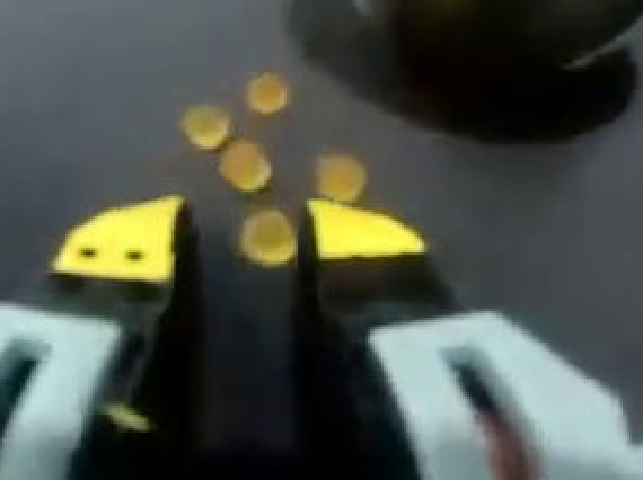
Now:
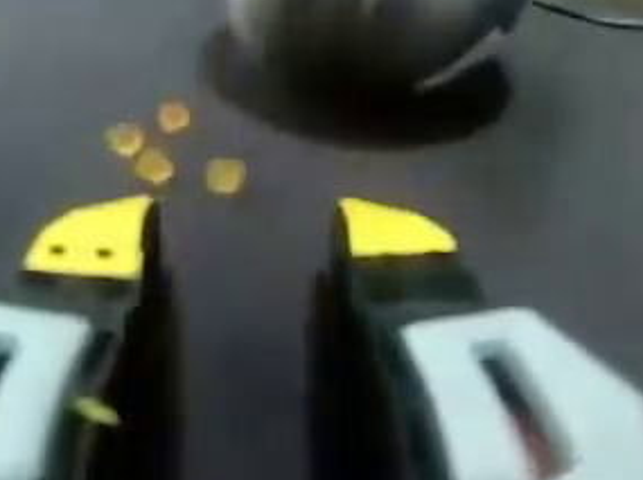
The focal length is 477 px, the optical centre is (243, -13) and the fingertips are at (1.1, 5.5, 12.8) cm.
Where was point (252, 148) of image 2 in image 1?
[363, 137]
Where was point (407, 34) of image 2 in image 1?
out of view
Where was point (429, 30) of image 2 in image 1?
out of view
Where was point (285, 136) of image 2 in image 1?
[400, 122]
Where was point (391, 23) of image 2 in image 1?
out of view
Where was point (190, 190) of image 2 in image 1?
[290, 196]
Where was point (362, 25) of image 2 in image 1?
out of view
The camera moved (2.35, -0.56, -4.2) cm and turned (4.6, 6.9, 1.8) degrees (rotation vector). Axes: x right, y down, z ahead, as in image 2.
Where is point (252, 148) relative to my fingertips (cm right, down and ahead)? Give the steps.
Match in image 1: (363, 137)
Lens distortion: too large to triangulate
Depth ≈ 21.3 cm
Right of the camera ≈ 0.4 cm
Down from the camera ≈ 7.5 cm
Offset = (right, down, depth) − fingertips = (0.4, 7.5, 21.3) − (1.1, 5.5, 12.8) = (-0.7, 2.0, 8.5) cm
Would closing now pinch that exact spot? no
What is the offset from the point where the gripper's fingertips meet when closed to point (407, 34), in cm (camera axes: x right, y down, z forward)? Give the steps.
Match in image 1: out of view, so can't triangulate
Depth ≈ 18.6 cm
Right of the camera ≈ 6.7 cm
Down from the camera ≈ 2.0 cm
Offset = (right, down, depth) − fingertips = (6.7, 2.0, 18.6) − (1.1, 5.5, 12.8) = (5.6, -3.5, 5.8) cm
Would closing now pinch that exact spot? no
